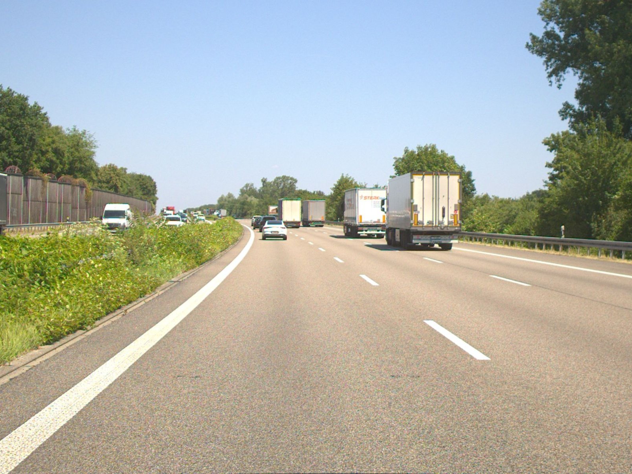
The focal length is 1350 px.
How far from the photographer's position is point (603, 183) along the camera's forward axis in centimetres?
7098

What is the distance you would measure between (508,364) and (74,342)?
19.5 ft

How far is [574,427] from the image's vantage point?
10.2 metres

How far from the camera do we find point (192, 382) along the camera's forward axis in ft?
42.7

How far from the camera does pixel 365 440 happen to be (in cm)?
968

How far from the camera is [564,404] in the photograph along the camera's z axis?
11.6 m

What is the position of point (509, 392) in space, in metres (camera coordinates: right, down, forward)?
(1.78, 1.42, 12.39)

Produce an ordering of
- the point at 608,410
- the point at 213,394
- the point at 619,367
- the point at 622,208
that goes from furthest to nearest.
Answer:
1. the point at 622,208
2. the point at 619,367
3. the point at 213,394
4. the point at 608,410

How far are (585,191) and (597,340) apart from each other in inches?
2176

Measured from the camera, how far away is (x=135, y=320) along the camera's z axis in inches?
827

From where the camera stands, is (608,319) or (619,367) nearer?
(619,367)

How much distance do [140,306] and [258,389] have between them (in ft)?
41.2

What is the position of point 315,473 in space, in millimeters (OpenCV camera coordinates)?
(-2, 1446, 8316)

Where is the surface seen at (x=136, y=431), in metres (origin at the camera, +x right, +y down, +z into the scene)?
(-1.30, 1.41, 9.85)

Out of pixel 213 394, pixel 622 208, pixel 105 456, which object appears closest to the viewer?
pixel 105 456

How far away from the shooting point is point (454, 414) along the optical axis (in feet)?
35.7

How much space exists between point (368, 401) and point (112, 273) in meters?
13.9

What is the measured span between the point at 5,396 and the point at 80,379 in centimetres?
152

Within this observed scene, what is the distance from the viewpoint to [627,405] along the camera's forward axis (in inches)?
455

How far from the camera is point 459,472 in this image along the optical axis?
8352 millimetres

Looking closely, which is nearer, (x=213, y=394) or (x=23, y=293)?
(x=213, y=394)

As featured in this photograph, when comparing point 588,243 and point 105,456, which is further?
point 588,243

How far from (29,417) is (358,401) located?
2777mm
